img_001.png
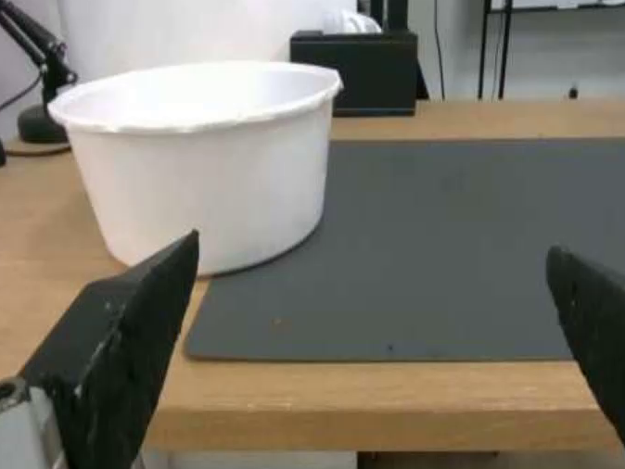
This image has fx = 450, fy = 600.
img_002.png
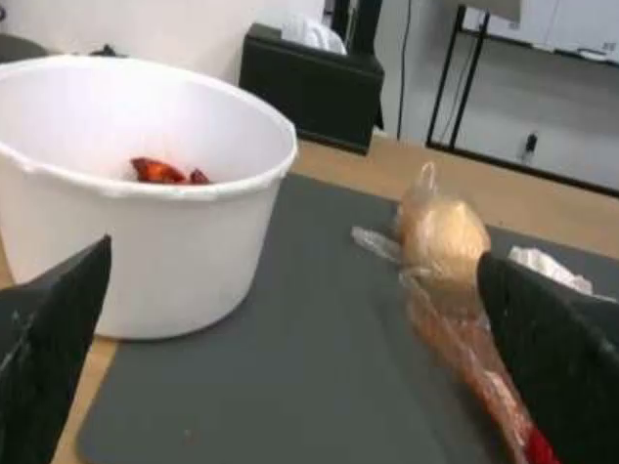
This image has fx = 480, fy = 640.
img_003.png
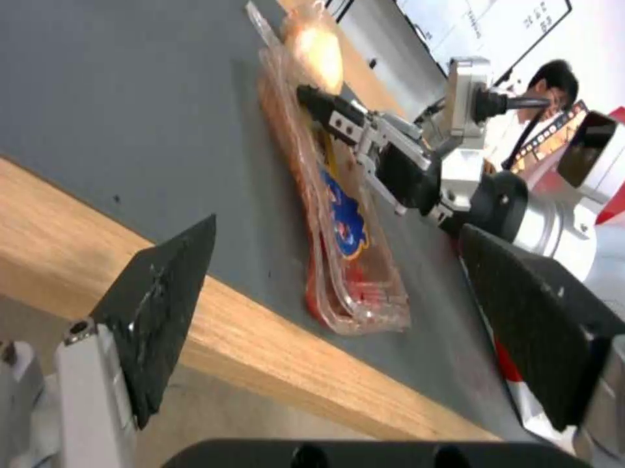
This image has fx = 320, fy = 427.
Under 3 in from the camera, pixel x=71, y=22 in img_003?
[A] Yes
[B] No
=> B
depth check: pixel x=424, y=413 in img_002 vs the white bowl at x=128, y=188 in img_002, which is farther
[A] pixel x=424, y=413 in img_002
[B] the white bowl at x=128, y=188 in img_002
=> A
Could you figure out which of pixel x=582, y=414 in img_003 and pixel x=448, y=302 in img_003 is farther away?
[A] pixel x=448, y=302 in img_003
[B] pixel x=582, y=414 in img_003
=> A
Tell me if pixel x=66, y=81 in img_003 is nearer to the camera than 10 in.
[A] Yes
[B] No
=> A
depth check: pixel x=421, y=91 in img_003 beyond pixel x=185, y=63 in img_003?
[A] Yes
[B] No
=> A
